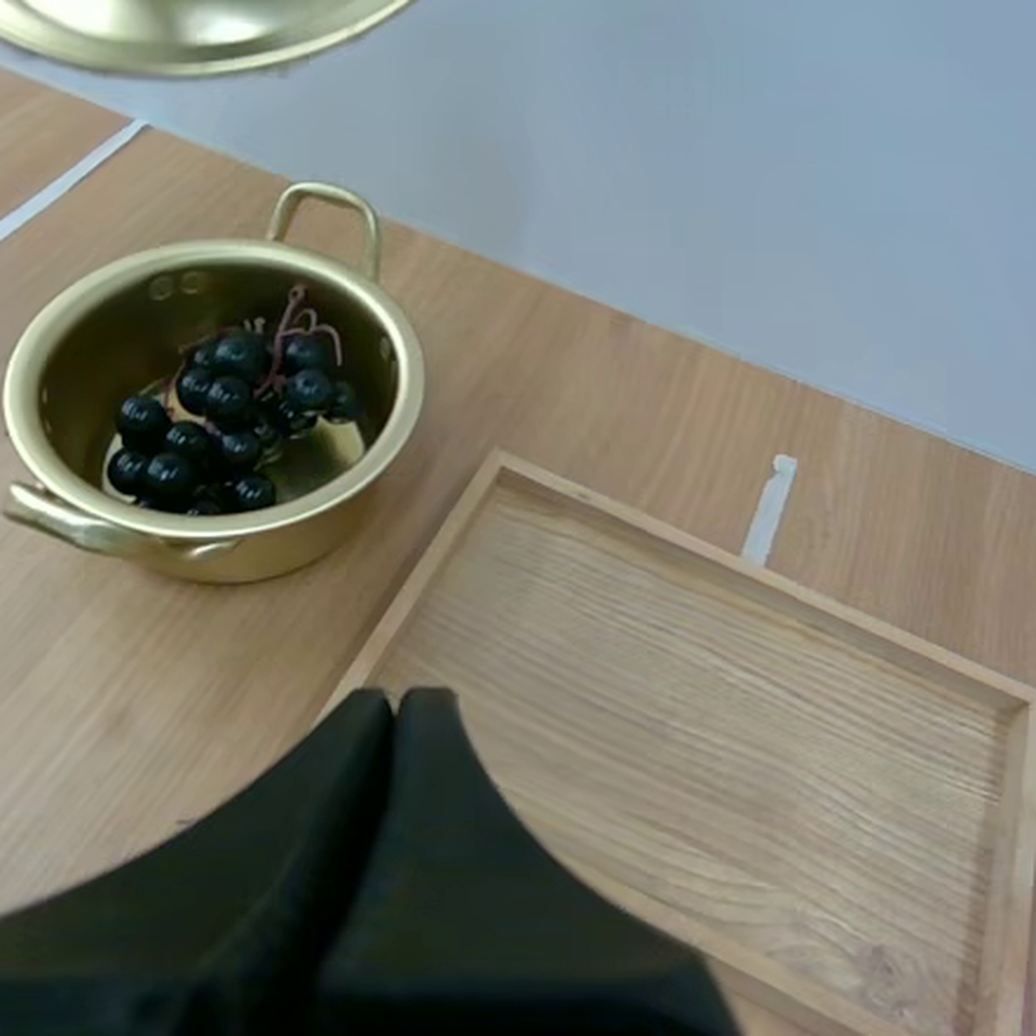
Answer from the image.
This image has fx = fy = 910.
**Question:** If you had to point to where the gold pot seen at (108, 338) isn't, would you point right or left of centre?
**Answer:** right

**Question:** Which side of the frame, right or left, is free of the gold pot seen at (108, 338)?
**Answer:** right

